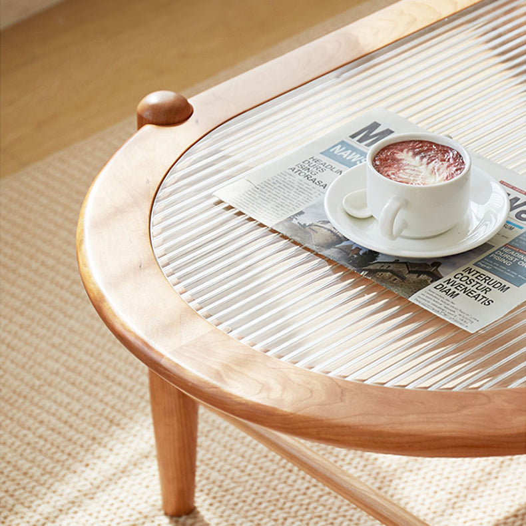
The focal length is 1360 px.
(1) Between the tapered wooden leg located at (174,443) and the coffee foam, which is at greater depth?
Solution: the tapered wooden leg
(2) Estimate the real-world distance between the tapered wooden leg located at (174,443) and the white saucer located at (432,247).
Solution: 38.7 centimetres
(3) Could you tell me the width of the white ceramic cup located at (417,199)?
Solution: 8.5 centimetres
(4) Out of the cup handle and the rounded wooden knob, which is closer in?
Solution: the cup handle
